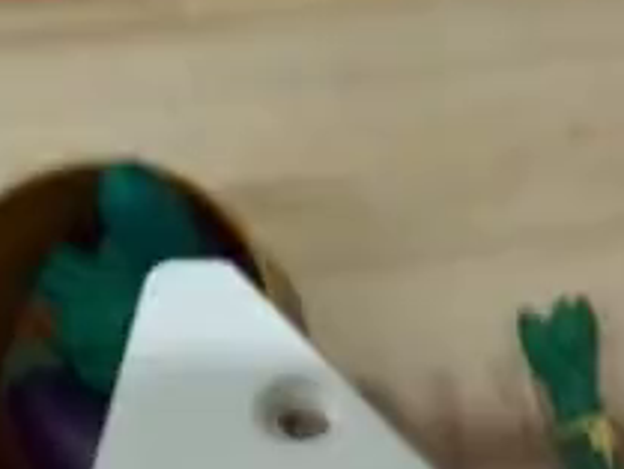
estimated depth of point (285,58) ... 52.9 cm
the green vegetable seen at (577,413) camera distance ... 45.4 cm
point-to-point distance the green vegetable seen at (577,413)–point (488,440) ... 4.3 cm
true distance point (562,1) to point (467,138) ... 8.6 cm
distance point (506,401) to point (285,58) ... 19.4 cm
